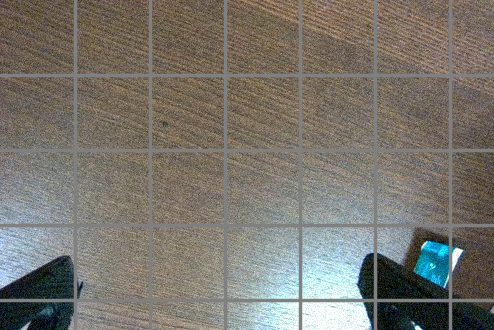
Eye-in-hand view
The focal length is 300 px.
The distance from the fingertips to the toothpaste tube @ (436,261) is 0.221 m.
